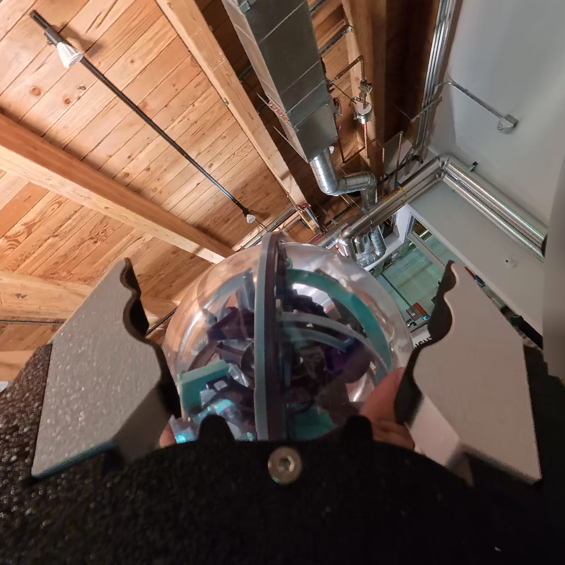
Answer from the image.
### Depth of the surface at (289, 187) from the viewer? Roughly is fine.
3.1 meters

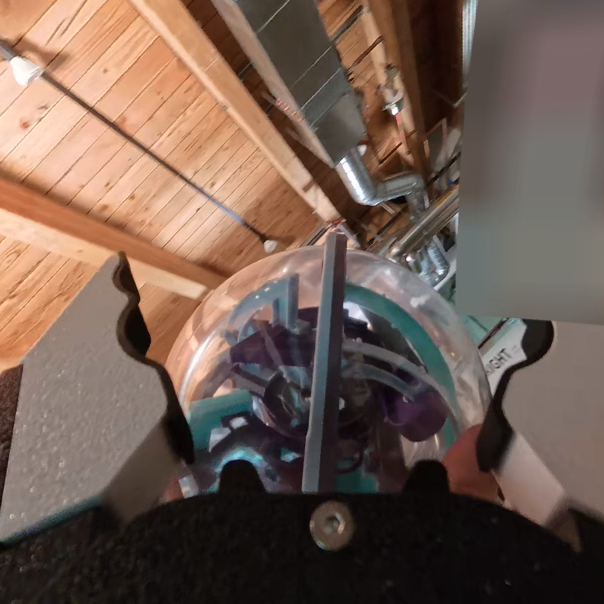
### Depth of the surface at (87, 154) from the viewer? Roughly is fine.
2.2 meters

